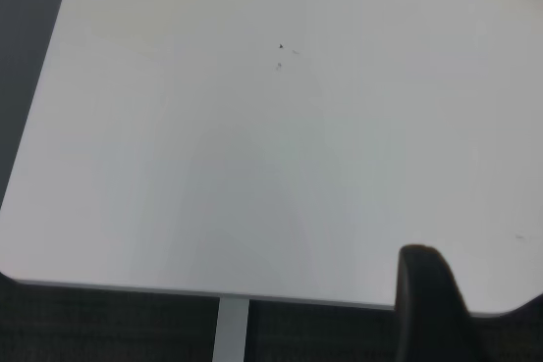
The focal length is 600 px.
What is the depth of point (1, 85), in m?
1.001
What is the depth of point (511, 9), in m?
0.591
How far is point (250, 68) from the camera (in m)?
0.563
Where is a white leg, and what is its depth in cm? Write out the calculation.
Pixel: (231, 336)
Endpoints: (215, 337), (245, 340)
Apparent size = sqrt((245 - 215)^2 + (340 - 337)^2) = 30 px
True size ≈ 6.0 cm
Depth = focal length * true size / apparent size = 600 * 6.0 / 30 = 120.0 cm
